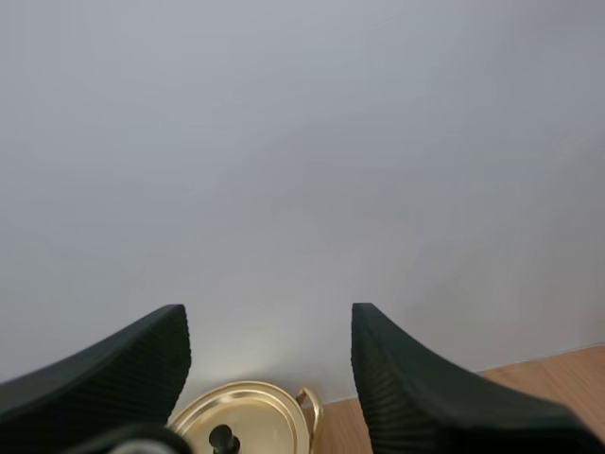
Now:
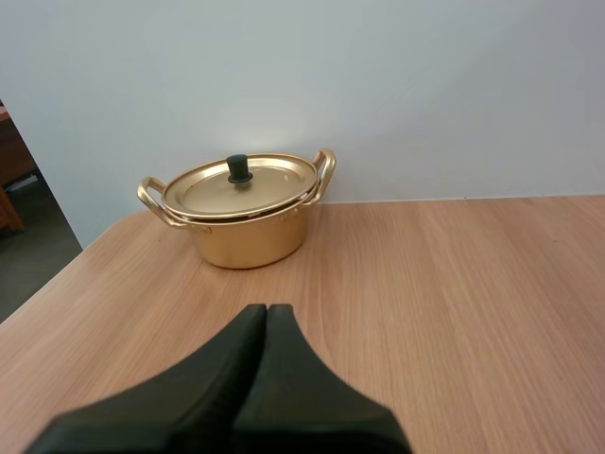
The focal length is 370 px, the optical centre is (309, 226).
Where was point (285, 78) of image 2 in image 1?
[252, 316]
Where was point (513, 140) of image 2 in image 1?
[481, 325]
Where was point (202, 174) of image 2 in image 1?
hidden
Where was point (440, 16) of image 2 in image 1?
[398, 248]
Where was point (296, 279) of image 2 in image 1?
out of view
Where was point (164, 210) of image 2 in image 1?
out of view
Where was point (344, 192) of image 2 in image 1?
[328, 392]
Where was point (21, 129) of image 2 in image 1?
out of view
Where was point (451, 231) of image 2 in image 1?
hidden
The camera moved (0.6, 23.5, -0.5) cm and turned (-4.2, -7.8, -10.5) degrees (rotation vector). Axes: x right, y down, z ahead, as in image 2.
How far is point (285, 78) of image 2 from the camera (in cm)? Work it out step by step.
Match in image 1: (252, 316)
Lens distortion: small
Without the rotation = (252, 316) rotated by (4.2, 7.8, 10.5) degrees = (290, 280)
Parallax in y = 280 - 78 = 202 px
Pixels from centre = 280 - 226 = 54 px
Depth = (focal length × move down - pixels from centre × move ahead) / parallax = (370 × 23.5 - 54 × (-0.5)) / 202 = (8695 - (-27)) / 202 = 8722 / 202 = 43.2 cm
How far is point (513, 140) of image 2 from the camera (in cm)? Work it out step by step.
Match in image 1: (481, 325)
Lens distortion: small
Without the rotation = (481, 325) rotated by (4.2, 7.8, 10.5) degrees = (522, 338)
Parallax in y = 338 - 140 = 198 px
Pixels from centre = 338 - 226 = 112 px
Depth = (focal length × move down - pixels from centre × move ahead) / parallax = (370 × 23.5 - 112 × (-0.5)) / 198 = (8695 - (-56)) / 198 = 8751 / 198 = 44.2 cm
